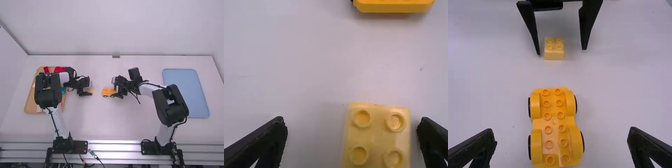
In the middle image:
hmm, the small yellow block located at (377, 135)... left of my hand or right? Right.
